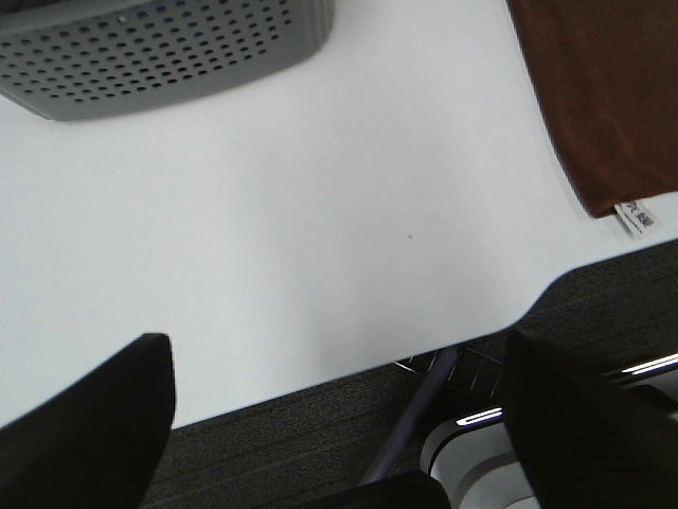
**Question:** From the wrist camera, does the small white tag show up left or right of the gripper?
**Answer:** Right

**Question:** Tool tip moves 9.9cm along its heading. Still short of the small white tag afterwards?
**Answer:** Yep

